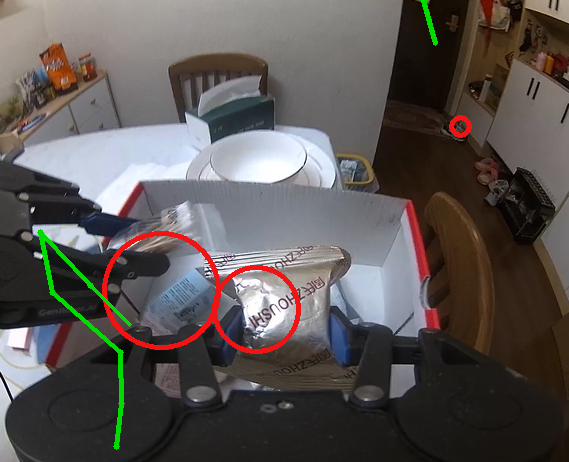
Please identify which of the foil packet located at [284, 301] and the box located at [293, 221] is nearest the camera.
foil packet
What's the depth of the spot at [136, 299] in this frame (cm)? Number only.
27.1
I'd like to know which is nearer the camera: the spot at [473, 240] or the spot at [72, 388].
spot at [72, 388]
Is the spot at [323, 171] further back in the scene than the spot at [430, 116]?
No
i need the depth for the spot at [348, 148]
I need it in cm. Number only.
130.6
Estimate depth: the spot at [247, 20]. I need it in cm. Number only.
88.2
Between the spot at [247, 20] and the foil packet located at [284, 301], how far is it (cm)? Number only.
114.5
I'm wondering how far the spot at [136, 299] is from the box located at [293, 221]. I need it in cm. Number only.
18.7
